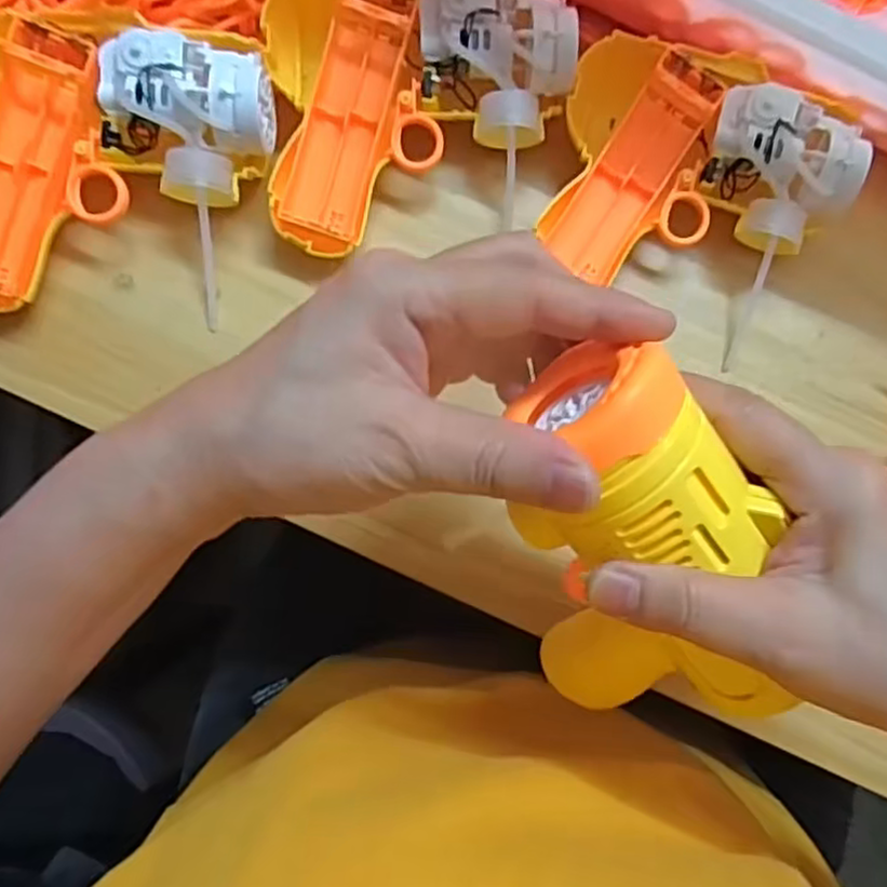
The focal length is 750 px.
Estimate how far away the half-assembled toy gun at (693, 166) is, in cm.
34.6
